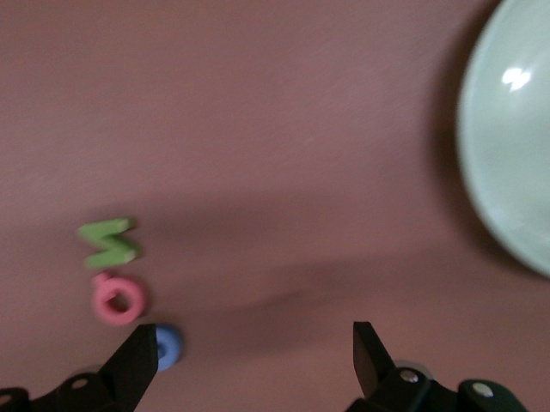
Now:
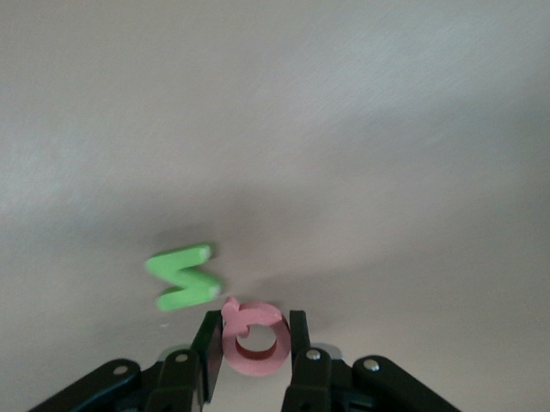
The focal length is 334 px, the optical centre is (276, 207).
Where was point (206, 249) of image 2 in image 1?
[125, 222]
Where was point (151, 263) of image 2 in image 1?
[81, 231]
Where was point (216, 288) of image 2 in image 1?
[132, 253]
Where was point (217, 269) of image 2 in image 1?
[135, 237]
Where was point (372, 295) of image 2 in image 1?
[262, 269]
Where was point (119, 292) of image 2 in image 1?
[58, 252]
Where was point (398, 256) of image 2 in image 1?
[284, 237]
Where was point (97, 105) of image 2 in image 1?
[43, 102]
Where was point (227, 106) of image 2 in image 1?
[143, 106]
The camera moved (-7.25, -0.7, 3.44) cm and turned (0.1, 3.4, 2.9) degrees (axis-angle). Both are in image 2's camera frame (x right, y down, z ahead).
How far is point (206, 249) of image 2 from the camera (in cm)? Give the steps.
Match in image 1: (125, 222)
Lens distortion: small
With the camera's turn undone = (125, 222) rotated by (-0.1, -3.4, -2.9) degrees = (101, 231)
Shift in x = 101 − 206 = -105 px
Pixels from centre = 101 − 276 = -175 px
Depth = (focal length × move right − pixels from centre × move ahead) / shift = (334 × (-7.25) − (-175) × 3.44) / (-105) = (-2421.5 − (-602)) / (-105) = -1819.5 / (-105) = 17.3 cm
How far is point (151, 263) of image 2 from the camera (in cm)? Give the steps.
Match in image 1: (81, 231)
Lens distortion: small
With the camera's turn undone = (81, 231) rotated by (-0.1, -3.4, -2.9) degrees = (55, 243)
Shift in x = 55 − 151 = -96 px
Pixels from centre = 55 − 276 = -221 px
Depth = (focal length × move right − pixels from centre × move ahead) / shift = (334 × (-7.25) − (-221) × 3.44) / (-96) = (-2421.5 − (-760.24)) / (-96) = -1661.26 / (-96) = 17.3 cm
